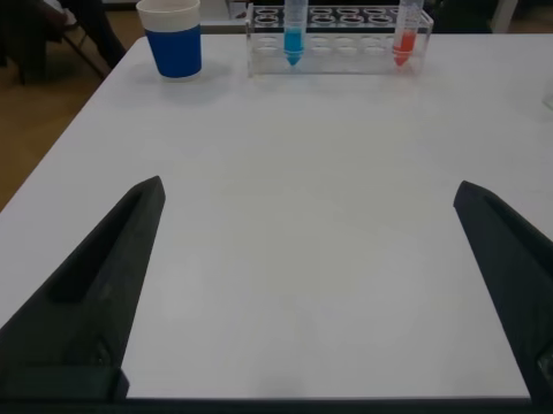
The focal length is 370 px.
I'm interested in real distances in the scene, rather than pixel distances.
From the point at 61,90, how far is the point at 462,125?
2199 millimetres

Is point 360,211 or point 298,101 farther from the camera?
point 298,101

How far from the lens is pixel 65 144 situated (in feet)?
1.292

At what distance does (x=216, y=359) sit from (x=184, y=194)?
0.157 metres

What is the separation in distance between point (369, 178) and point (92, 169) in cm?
26.9

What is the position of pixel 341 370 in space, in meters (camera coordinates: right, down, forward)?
(0.040, 0.100, 0.227)

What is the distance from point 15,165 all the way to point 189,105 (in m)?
1.483

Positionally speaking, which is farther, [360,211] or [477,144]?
[477,144]

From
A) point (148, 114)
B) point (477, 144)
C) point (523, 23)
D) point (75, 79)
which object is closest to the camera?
point (477, 144)

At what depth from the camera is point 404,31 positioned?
1.554 feet

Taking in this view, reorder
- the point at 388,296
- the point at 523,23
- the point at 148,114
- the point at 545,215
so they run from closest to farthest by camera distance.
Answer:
the point at 388,296 < the point at 545,215 < the point at 148,114 < the point at 523,23

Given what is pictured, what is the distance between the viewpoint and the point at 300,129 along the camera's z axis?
416 millimetres

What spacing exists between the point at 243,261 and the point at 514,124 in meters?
0.358

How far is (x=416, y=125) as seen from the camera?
1.386ft

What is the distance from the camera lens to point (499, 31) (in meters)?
1.702

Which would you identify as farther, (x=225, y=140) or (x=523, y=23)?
(x=523, y=23)

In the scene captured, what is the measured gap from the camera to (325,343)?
0.783ft

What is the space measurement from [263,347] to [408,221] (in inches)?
6.43

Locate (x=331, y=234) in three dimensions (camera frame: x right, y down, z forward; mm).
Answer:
(45, 22, 305)

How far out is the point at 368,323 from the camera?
249mm

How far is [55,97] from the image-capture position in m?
1.967

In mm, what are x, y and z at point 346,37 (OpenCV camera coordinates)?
(100, -242, 528)

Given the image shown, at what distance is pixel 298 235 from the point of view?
30.5cm
